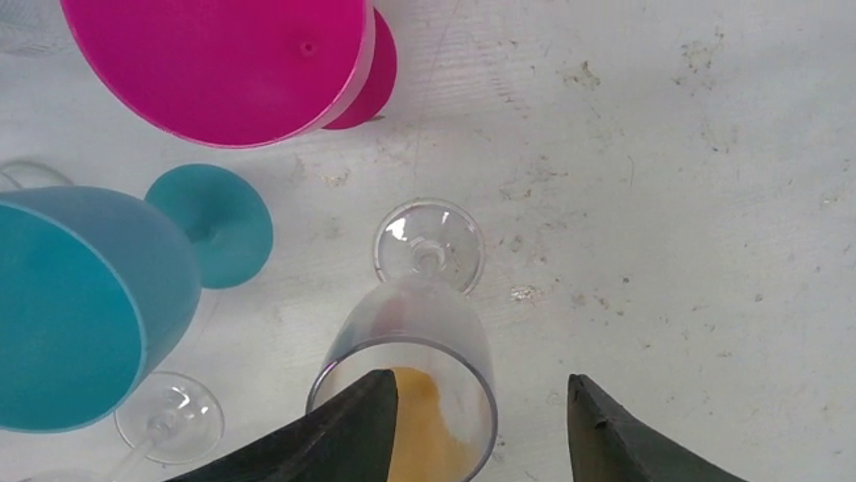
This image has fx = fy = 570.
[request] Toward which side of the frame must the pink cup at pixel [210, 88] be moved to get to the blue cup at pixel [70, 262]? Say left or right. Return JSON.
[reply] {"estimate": "left"}
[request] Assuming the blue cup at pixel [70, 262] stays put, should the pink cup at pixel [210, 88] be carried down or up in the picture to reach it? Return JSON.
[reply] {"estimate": "down"}
